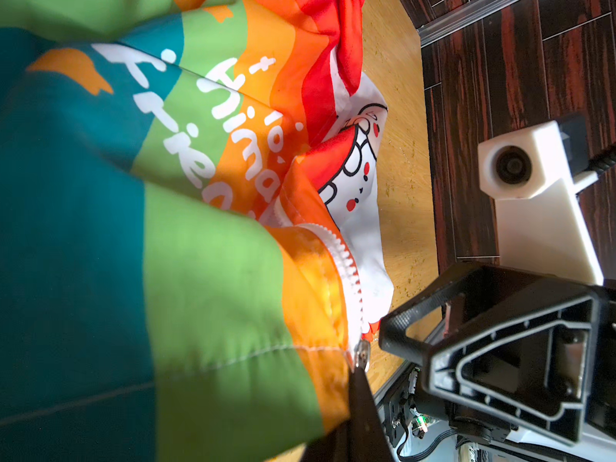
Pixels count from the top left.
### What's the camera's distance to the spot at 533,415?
Roughly 10.0 centimetres.

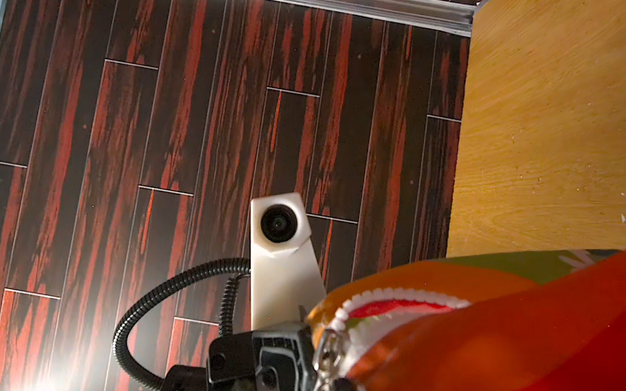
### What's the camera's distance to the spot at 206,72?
Roughly 77.7 centimetres.

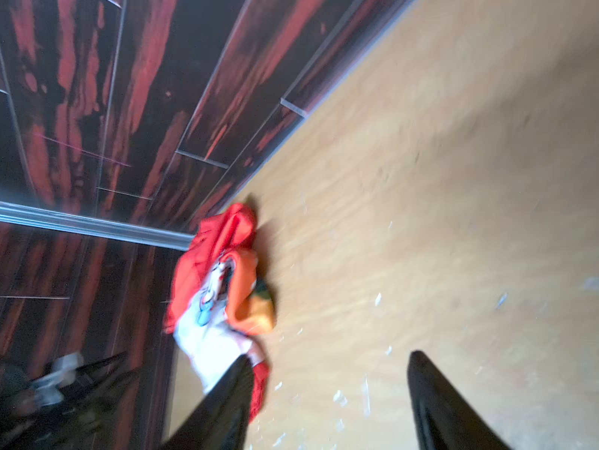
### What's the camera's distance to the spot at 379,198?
Roughly 28.0 centimetres.

